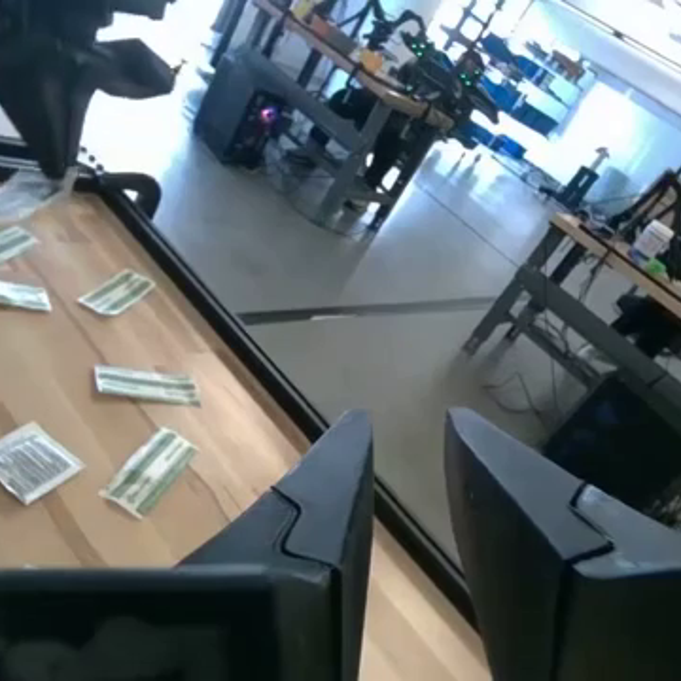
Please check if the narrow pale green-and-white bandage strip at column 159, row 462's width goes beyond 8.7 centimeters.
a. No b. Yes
a. No
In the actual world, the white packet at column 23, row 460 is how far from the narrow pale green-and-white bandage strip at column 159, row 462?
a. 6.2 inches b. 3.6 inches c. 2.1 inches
b. 3.6 inches
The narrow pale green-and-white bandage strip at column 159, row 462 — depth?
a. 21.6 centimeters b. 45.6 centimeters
b. 45.6 centimeters
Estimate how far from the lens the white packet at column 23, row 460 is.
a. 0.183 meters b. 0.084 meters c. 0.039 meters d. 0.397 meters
d. 0.397 meters
